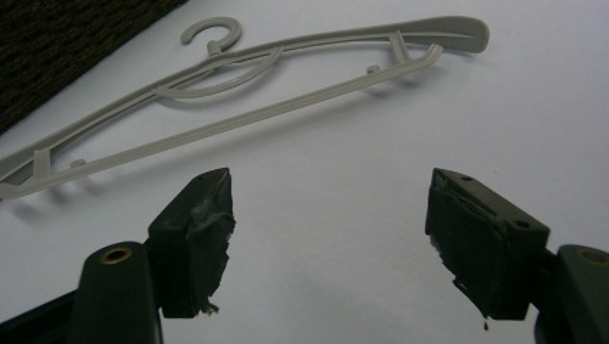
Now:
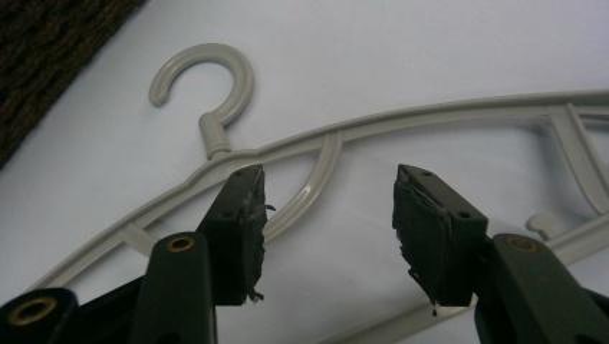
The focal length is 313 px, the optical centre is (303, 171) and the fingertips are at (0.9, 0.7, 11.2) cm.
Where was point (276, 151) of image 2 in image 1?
[248, 53]
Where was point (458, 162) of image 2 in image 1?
[345, 63]
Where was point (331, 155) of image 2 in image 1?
[274, 55]
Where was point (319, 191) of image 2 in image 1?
[266, 69]
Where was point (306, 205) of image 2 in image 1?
[258, 75]
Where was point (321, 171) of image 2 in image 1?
[267, 61]
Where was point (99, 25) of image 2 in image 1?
[158, 5]
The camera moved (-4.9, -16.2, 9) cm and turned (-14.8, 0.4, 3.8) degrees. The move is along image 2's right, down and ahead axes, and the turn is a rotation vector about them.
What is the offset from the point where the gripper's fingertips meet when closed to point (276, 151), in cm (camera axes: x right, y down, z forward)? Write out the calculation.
Same point in image 1: (248, 53)
Lens distortion: small
Corrected for the turn = (248, 53) rotated by (14.8, -0.4, -3.8) degrees = (226, -47)
Shift in y = -47 - 151 = -198 px
Pixels from centre = -47 - 171 = -218 px
Depth = (focal length × move down - pixels from centre × move ahead) / shift = (313 × (-16.2) - (-218) × 9) / (-198) = (-5070.6 - (-1962)) / (-198) = -3108.6 / (-198) = 15.7 cm
Right of the camera = (x - centre x) × depth / focal length = (276 - 303) × 15.7 / 313 = -1.4 cm
Down from the camera = (y - centre y) × depth / focal length = (151 - 171) × 15.7 / 313 = -1.0 cm
From the fingertips = (right, down, depth) - fingertips = (-1.4, -1.0, 15.7) - (0.9, 0.7, 11.2) = (-2.3, -1.7, 4.5) cm
Would closing now pinch that exact spot? no
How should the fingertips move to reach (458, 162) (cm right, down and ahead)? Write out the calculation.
Same point in image 1: (345, 63)
Lens distortion: small
Corrected for the turn = (345, 63) rotated by (14.8, -0.4, -3.8) degrees = (337, -42)
Shift in y = -42 - 162 = -204 px
Pixels from centre = -42 - 171 = -213 px
Depth = (focal length × move down - pixels from centre × move ahead) / shift = (313 × (-16.2) - (-213) × 9) / (-204) = (-5070.6 - (-1917)) / (-204) = -3153.6 / (-204) = 15.5 cm
Right of the camera = (x - centre x) × depth / focal length = (458 - 303) × 15.5 / 313 = 7.7 cm
Down from the camera = (y - centre y) × depth / focal length = (162 - 171) × 15.5 / 313 = -0.4 cm
From the fingertips = (right, down, depth) - fingertips = (7.7, -0.4, 15.5) - (0.9, 0.7, 11.2) = (6.8, -1.1, 4.3) cm
Would closing now pinch that exact spot? no
